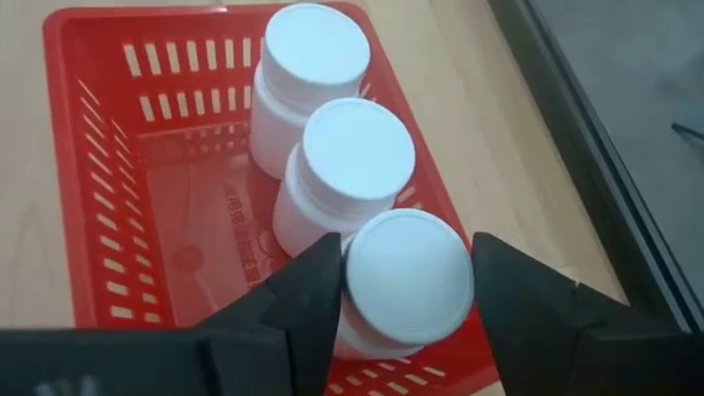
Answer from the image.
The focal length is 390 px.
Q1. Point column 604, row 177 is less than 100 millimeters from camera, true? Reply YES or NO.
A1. NO.

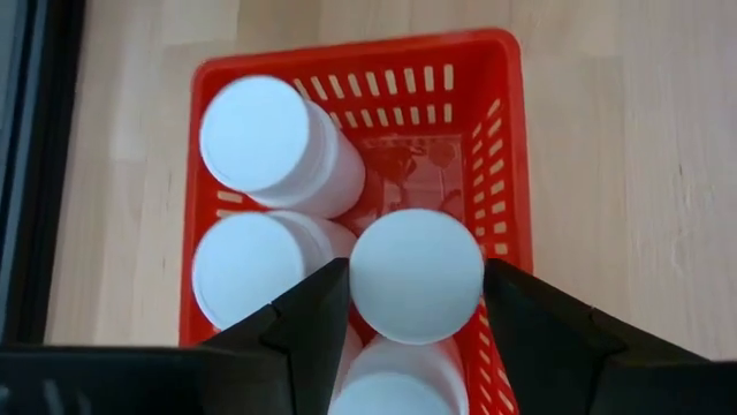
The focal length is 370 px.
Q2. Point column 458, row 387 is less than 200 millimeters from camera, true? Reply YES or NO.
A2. YES.

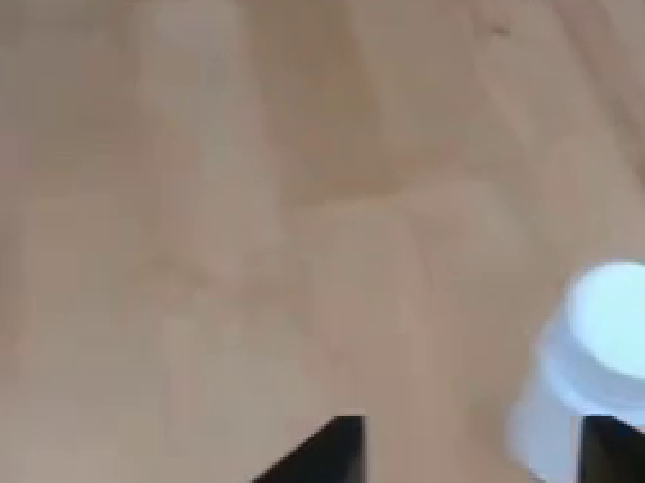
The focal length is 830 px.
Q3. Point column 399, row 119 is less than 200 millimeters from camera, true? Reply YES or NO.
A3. NO.

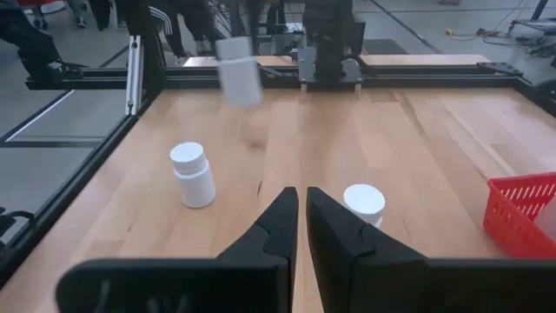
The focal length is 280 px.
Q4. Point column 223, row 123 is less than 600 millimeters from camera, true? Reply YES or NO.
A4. YES.

